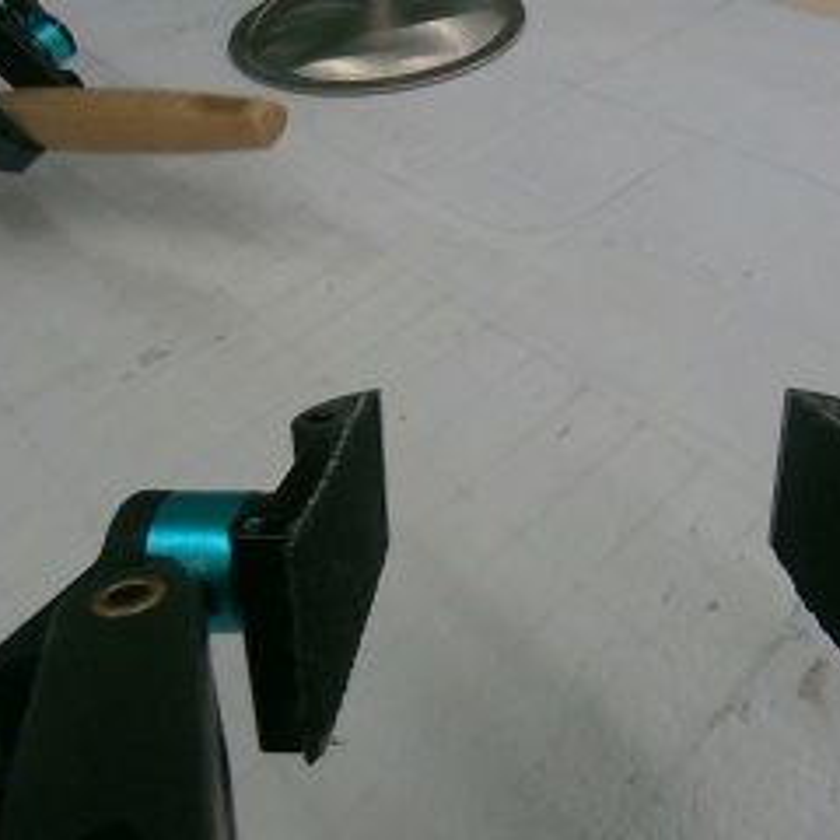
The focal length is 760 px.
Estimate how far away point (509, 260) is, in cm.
25.2
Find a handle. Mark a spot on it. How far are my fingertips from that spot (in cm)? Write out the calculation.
Where the fingertips would meet: at (563, 463), depth ≈ 11.2 cm
Handle: at (138, 120), depth ≈ 23.5 cm
Forward = object depth − fingertip depth = 23.5 − 11.2 = 12.3 cm
Right of the fingertips ≈ -12.2 cm
Down from the fingertips ≈ -9.9 cm
Total distance = √(forward² + right² + down²) = √(12.3² + (-12.2)² + (-9.9)²) = 20.0 cm
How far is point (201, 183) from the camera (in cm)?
29.5
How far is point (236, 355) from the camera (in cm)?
22.9
